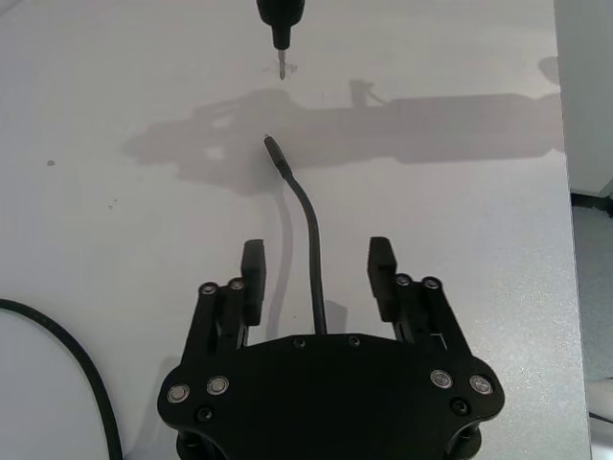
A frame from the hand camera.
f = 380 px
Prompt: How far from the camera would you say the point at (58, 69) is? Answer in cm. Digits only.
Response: 31.0

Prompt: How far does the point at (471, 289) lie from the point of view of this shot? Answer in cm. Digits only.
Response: 20.7

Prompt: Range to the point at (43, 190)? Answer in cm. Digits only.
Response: 24.0

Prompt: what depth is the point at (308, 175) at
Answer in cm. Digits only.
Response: 25.0

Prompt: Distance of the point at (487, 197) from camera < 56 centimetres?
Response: yep

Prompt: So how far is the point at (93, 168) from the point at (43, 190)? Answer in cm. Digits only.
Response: 3.2

